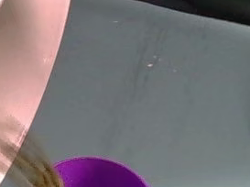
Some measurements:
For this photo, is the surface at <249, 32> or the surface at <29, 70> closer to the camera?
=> The surface at <29, 70>
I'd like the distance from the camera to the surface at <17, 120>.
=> Approx. 213 mm
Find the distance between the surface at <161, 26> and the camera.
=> Approx. 933 mm
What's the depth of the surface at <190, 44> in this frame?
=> Approx. 925 mm
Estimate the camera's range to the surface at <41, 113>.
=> Approx. 792 mm
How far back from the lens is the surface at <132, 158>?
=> Approx. 788 mm
